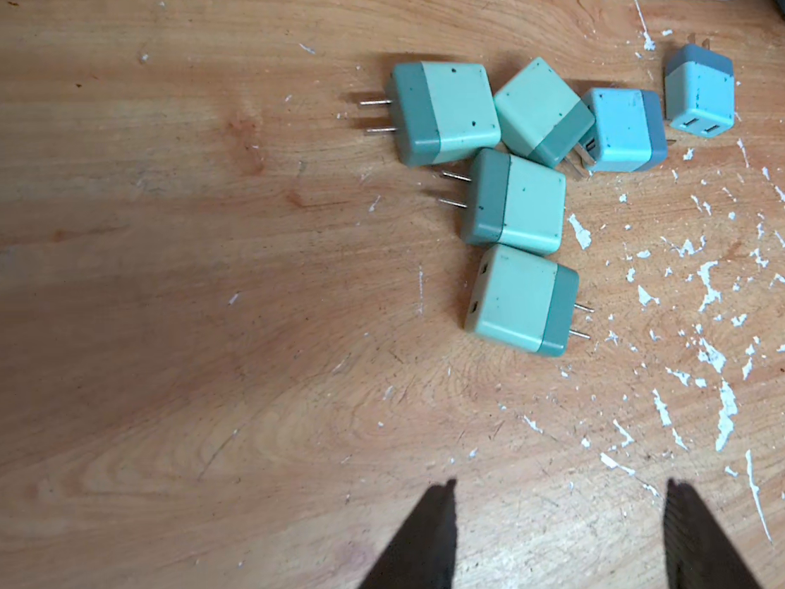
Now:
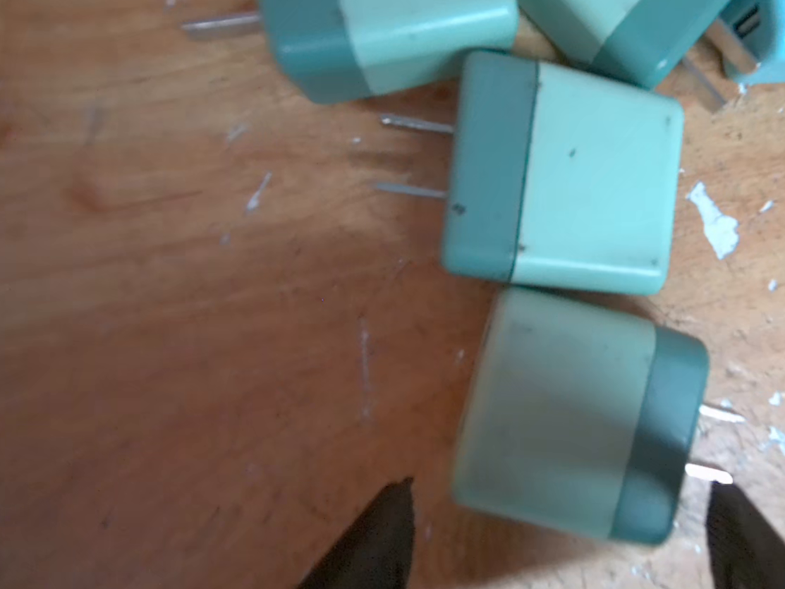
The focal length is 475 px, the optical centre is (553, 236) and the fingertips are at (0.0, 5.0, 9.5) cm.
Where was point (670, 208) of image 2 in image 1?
[561, 219]
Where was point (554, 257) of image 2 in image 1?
[517, 231]
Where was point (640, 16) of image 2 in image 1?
[548, 140]
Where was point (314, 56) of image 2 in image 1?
[426, 146]
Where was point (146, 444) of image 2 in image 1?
[317, 319]
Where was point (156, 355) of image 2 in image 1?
[324, 276]
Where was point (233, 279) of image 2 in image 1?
[361, 243]
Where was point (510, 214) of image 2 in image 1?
[501, 211]
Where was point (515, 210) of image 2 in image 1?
[502, 210]
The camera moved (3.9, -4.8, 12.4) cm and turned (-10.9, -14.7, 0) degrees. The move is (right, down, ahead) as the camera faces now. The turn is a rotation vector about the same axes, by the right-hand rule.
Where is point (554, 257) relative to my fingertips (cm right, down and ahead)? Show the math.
In image 1: (517, 231)
Lens distortion: small
With the camera's turn undone = (517, 231) rotated by (10.9, 14.7, 0) degrees = (641, 138)
Parallax in y = 138 - 257 = -119 px
Pixels from centre = 138 - 236 = -98 px
Depth = (focal length × move down - pixels from centre × move ahead) / parallax = (475 × (-4.8) - (-98) × 12.4) / (-119) = (-2280 - (-1215.2)) / (-119) = -1064.8 / (-119) = 8.9 cm
Right of the camera = (x - centre x) × depth / focal length = (554 - 553) × 8.9 / 475 = 0.0 cm
Down from the camera = (y - centre y) × depth / focal length = (257 - 236) × 8.9 / 475 = 0.4 cm
From the fingertips = (right, down, depth) - fingertips = (0.0, 0.4, 8.9) - (0.0, 5.0, 9.5) = (0.0, -4.6, -0.6) cm
Between the fingers? no
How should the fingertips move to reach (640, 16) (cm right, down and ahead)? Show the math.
In image 1: (548, 140)
Lens distortion: small
With the camera's turn undone = (548, 140) rotated by (10.9, 14.7, 0) degrees = (676, 36)
Parallax in x = 676 - 640 = 36 px
Pixels from centre = 676 - 553 = 123 px
Depth = (focal length × move right - pixels from centre × move ahead) / parallax = (475 × 3.9 - 123 × 12.4) / 36 = (1852.5 - 1525.2) / 36 = 327.3 / 36 = 9.1 cm
Right of the camera ≈ 1.6 cm
Down from the camera ≈ -4.0 cm
From the fingertips = (right, down, depth) - fingertips = (1.6, -4.0, 9.1) - (0.0, 5.0, 9.5) = (1.6, -9.0, -0.4) cm
Between the fingers? no
